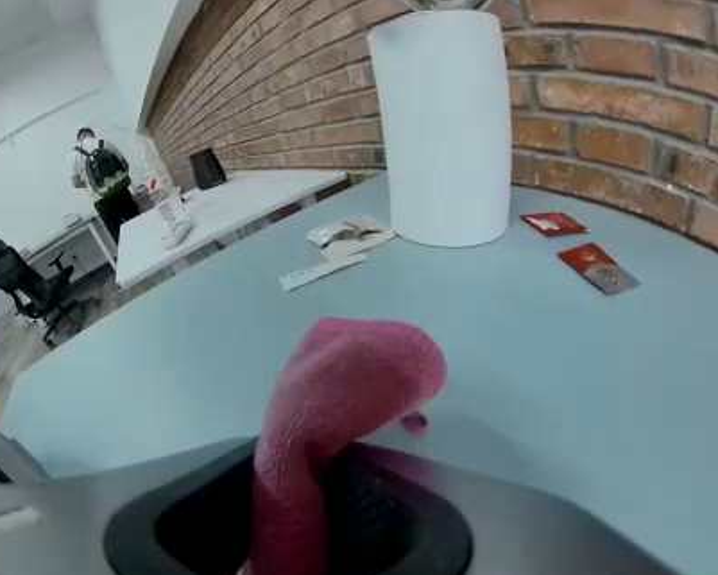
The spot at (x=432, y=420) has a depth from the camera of 14.0 cm.
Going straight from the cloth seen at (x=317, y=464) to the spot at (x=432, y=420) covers 7.7 cm.
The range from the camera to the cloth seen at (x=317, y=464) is 8.6 cm.
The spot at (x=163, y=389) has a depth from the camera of 16.8 cm.
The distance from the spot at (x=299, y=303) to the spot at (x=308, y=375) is 14.9 cm.
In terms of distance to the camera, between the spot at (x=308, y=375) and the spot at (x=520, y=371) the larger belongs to the spot at (x=520, y=371).
